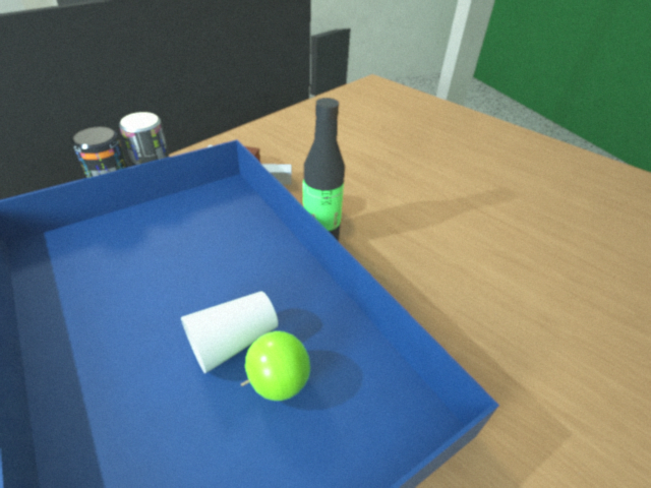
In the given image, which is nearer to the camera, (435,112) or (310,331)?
(310,331)

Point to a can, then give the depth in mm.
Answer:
(143, 137), 669 mm

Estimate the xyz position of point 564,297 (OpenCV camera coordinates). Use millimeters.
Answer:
(352, 79, 589)

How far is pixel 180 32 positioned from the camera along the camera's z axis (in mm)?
1002

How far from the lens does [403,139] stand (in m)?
0.923

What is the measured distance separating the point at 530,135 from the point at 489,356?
26.49 inches

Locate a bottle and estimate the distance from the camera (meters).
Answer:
[324, 169], 0.543 meters

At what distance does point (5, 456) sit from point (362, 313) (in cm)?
39.5

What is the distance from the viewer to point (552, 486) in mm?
403

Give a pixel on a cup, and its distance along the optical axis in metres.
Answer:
(229,328), 0.451 metres

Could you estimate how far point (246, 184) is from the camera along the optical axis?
2.496ft

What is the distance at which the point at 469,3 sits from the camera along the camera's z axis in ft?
4.213

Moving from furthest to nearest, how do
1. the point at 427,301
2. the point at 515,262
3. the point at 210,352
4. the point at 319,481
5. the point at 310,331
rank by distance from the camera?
the point at 515,262
the point at 427,301
the point at 310,331
the point at 210,352
the point at 319,481

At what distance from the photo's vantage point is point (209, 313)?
457 millimetres

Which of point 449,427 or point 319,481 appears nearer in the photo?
point 319,481

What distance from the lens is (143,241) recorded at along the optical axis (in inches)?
24.98

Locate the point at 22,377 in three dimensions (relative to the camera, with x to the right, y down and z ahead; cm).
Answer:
(-34.5, 15.2, 45.5)

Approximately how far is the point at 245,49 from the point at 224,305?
0.953m

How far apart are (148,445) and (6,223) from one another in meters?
0.425

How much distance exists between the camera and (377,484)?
0.395 meters
